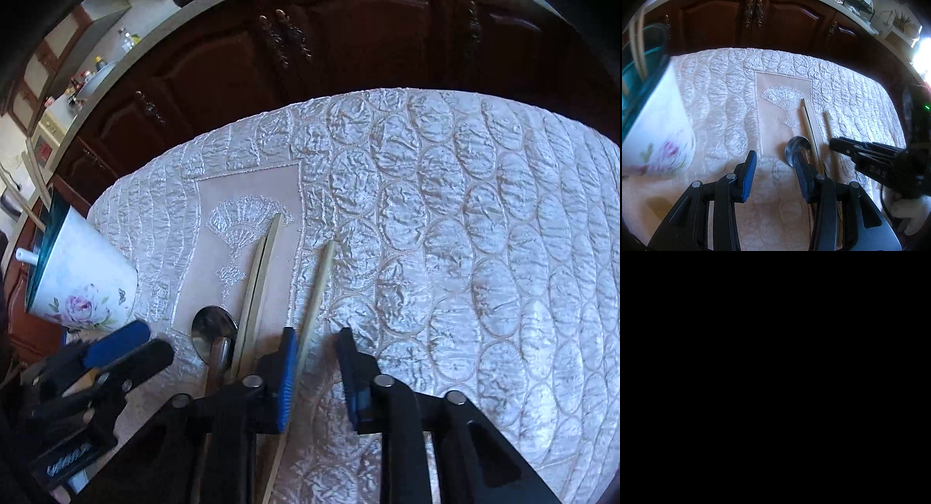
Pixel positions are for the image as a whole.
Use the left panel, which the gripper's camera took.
Along the viewing direction, how far away is the metal spoon at column 213, row 329?

approx. 14.0 cm

Straight-line distance, the metal spoon at column 213, row 329 to the smooth embroidered panel at column 248, row 218?

approx. 8.3 cm

In the actual world, the surface at column 332, row 179 is how far from the single chopstick at column 320, row 279?

approx. 6.5 cm

How far back from the lens is the single chopstick at column 320, row 279?

approx. 13.8 cm

Depth reading at the surface at column 195, row 104?

approx. 45.5 cm

how far away is the smooth embroidered panel at column 248, row 218 from the camera in this shot

approx. 16.7 cm

The surface at column 322, row 306 — depth?

approx. 13.1 cm

Between the surface at column 195, row 104 and the surface at column 302, row 402, how far is it?

approx. 68.6 cm

